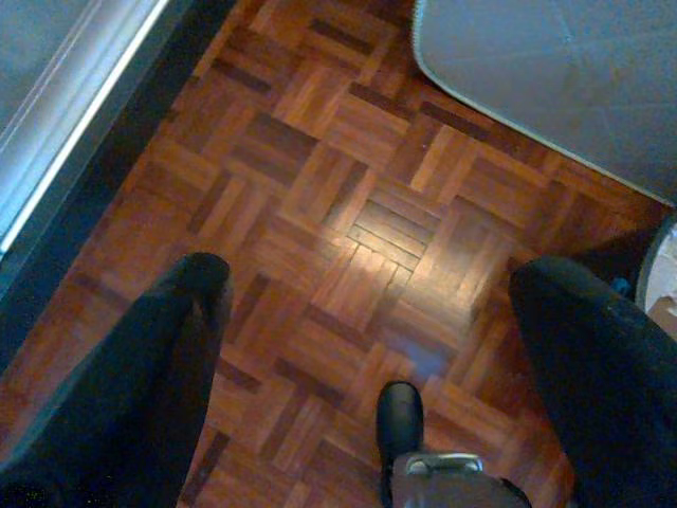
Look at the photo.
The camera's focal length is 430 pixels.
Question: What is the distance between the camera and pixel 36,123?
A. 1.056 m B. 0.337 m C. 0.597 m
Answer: C

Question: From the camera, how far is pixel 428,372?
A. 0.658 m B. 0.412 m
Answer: A

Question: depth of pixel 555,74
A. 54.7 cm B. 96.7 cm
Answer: A

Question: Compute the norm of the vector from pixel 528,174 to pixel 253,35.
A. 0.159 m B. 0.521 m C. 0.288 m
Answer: B

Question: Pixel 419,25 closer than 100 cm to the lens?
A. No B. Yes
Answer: B

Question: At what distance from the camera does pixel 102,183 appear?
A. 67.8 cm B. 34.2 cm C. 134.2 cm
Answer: A

